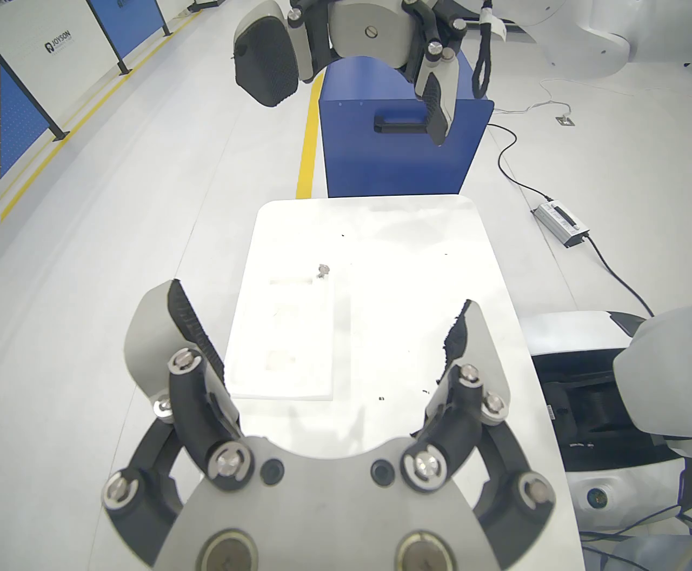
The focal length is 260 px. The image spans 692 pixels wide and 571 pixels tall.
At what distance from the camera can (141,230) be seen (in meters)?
1.57

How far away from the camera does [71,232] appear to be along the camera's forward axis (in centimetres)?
161.8

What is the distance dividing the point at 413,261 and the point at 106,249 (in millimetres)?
1821

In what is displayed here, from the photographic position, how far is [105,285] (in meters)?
1.38

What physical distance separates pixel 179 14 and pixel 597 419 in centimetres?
714.7

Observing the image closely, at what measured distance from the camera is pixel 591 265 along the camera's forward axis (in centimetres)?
125.0

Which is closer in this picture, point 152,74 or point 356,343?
point 356,343

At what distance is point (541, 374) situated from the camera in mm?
778

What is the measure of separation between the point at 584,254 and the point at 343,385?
5.190 ft

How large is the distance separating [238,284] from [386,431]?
1.09 metres

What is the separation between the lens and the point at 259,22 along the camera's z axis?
144 mm

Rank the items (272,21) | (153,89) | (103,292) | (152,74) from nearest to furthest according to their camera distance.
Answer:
(272,21), (103,292), (153,89), (152,74)

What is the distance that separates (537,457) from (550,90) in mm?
3206

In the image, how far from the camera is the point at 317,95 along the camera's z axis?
2.25m

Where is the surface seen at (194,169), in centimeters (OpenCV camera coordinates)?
(-99.6, -87.2, 183.5)

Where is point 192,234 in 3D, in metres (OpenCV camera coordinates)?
(-0.822, -0.328, 1.511)

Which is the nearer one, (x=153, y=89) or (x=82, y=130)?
(x=82, y=130)

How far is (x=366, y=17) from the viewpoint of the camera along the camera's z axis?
0.15 metres

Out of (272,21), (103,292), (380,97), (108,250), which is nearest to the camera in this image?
(272,21)

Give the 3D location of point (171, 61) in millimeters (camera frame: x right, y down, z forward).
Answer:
(-2040, -2897, 3048)

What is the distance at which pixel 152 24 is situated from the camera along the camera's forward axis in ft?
10.85

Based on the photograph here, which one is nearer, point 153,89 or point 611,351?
point 611,351

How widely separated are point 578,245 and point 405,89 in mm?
1375
